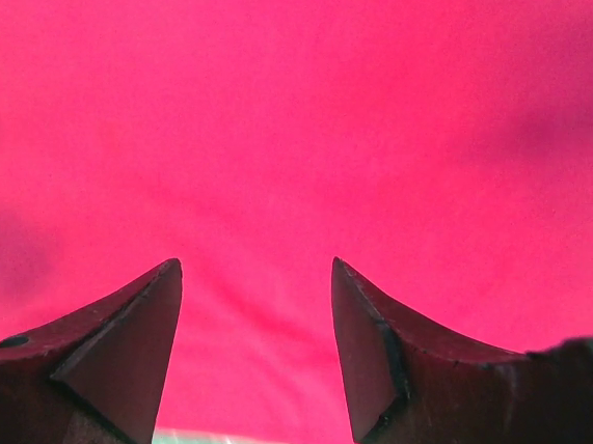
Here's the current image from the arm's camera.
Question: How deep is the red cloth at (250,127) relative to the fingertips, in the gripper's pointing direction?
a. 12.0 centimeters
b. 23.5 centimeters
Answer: a

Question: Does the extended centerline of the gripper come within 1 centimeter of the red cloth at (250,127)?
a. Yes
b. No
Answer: b

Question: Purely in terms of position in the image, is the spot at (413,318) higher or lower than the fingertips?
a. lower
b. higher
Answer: a

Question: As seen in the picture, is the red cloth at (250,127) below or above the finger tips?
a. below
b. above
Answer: b

